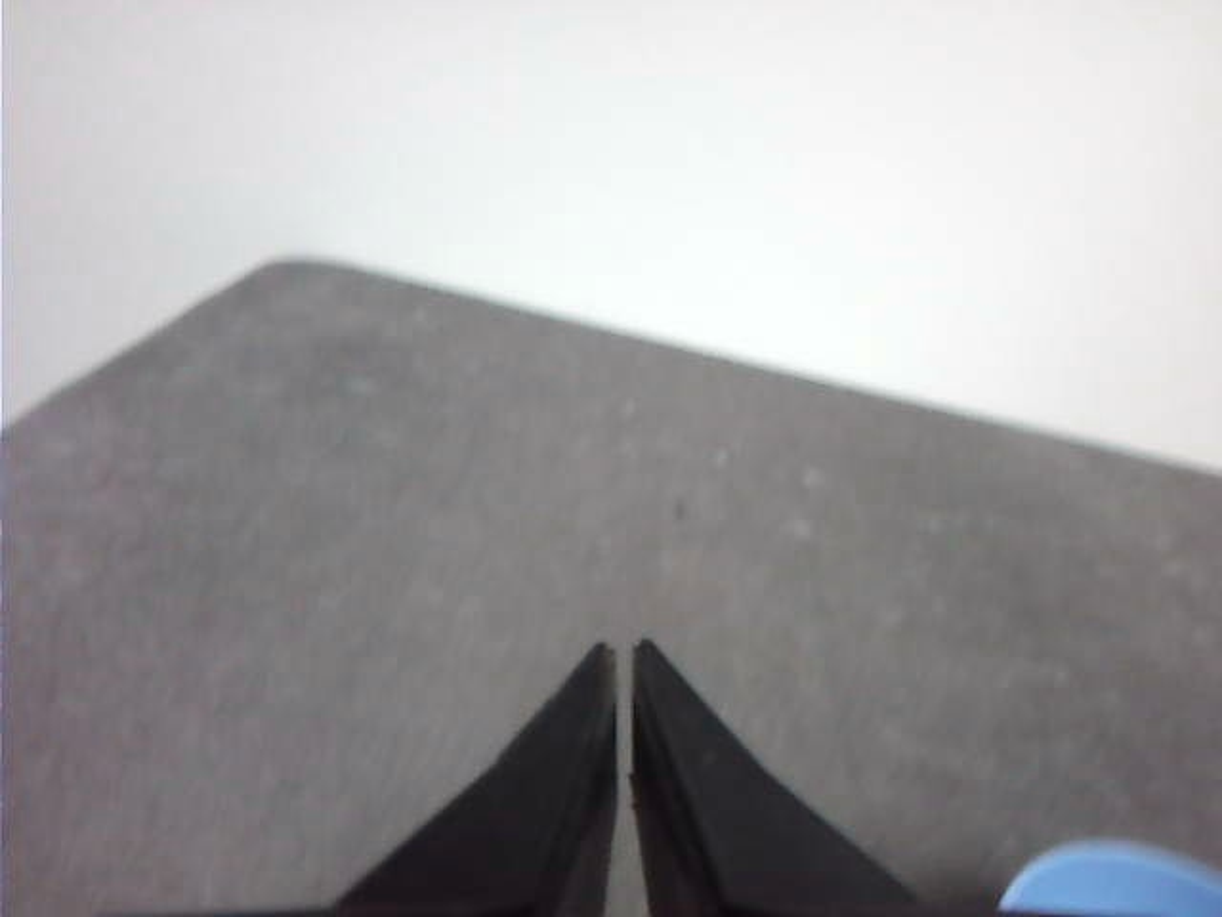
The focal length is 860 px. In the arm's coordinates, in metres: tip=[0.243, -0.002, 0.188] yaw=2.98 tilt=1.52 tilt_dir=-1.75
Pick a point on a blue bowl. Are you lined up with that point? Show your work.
Blue bowl: pixel (1117, 883)
Spot straight below the gripper: below the picture
Error right in the picture ~ 0.188 m
Error up in the picture ~ 0.101 m
Picture right, in the arm's axes = (cos(yaw), sin(yaw)) = (cos(2.98), sin(2.98)) = (-0.987, 0.161)
Picture up, in the arm's axes = (-sin(yaw), cos(yaw)) = (-0.161, -0.987)
Move = error right * picture right + error up * picture up = 0.188 * (-0.987, 0.161) + 0.101 * (-0.161, -0.987) = (-0.202, -0.069) m
New position = tip + move = (0.243, -0.002) + (-0.202, -0.069) = (0.041, -0.071) m
Length of the move = sqrt((-0.202)**2 + (-0.069)**2) = 0.213 m
Lined up (within 0.02 m)? 0.213 >= 0.02, so no
